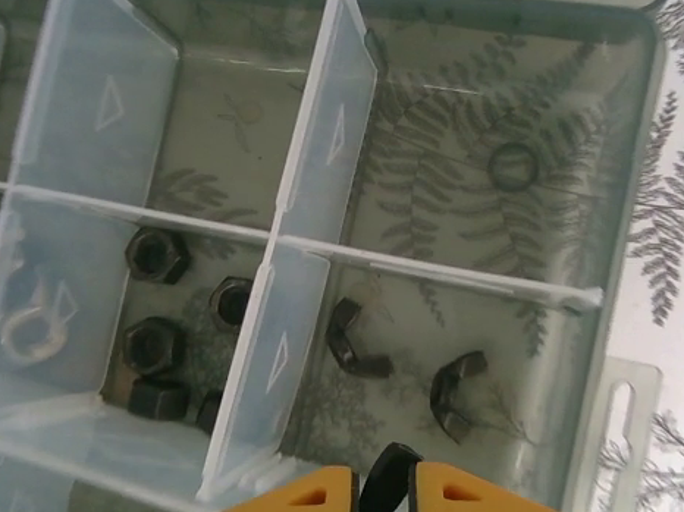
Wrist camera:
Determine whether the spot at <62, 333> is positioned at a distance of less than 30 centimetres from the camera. yes
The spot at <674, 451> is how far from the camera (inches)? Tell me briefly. The camera sees the spot at <674, 451> at a depth of 6.2 inches.
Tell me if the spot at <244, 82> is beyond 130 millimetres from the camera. yes
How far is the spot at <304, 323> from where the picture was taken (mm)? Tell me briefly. Seen from the camera, the spot at <304, 323> lies at a depth of 172 millimetres.
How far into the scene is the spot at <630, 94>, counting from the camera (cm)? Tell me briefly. Relative to the camera, the spot at <630, 94> sits at a depth of 12.7 centimetres.
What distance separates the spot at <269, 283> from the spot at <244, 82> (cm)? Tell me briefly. The spot at <269, 283> and the spot at <244, 82> sit about 9.7 centimetres from each other.
